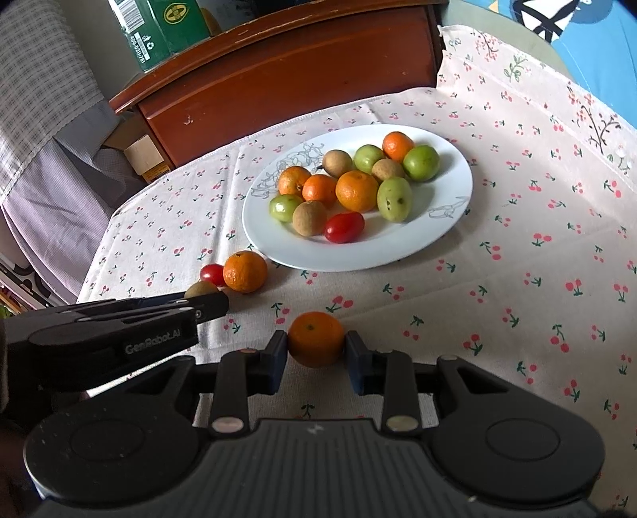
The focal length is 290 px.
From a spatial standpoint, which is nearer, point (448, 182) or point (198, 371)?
point (198, 371)

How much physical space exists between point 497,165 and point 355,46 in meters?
0.247

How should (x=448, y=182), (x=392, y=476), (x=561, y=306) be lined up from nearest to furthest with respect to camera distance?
(x=392, y=476)
(x=561, y=306)
(x=448, y=182)

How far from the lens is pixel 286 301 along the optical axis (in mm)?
208

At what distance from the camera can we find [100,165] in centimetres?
46.8

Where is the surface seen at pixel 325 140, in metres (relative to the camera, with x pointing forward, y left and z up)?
(0.314, -0.013, 0.144)

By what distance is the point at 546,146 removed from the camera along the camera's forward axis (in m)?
0.207

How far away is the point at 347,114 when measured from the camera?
1.208 ft

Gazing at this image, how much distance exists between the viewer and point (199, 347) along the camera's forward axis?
20.4 centimetres

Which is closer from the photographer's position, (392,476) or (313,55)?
(392,476)

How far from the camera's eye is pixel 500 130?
0.259 meters

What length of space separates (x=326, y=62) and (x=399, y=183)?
0.837ft

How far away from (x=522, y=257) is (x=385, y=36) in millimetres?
339

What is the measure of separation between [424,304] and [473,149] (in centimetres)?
19.4

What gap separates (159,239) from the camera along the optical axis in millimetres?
323

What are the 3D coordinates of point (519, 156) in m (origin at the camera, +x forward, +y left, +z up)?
(0.229, -0.206, 0.112)

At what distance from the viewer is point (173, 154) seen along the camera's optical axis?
40.7 centimetres
